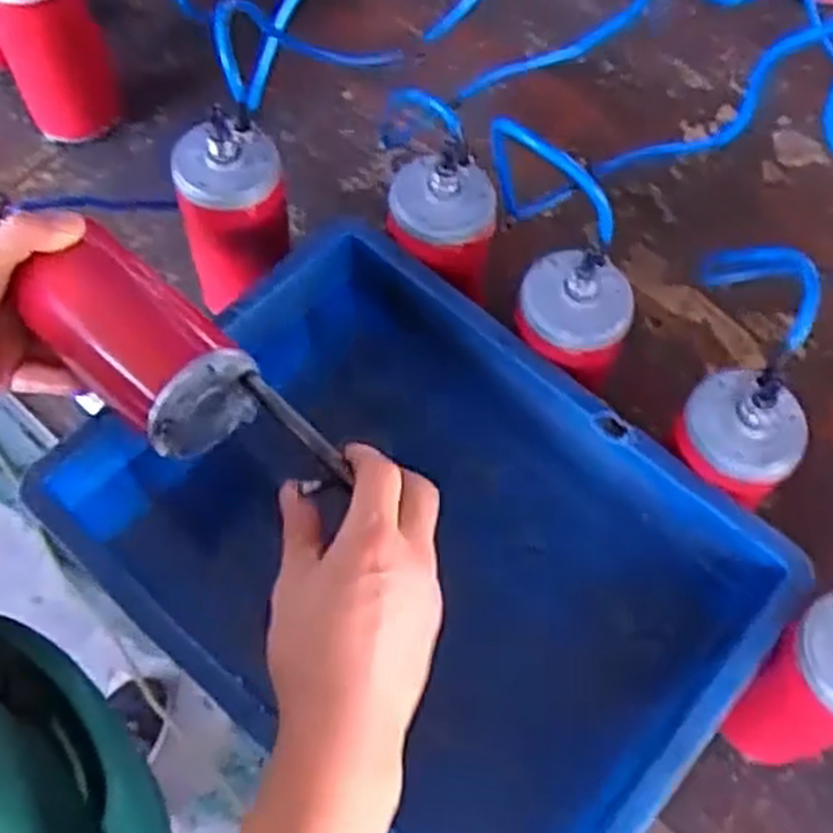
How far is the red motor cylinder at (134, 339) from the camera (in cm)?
55.0
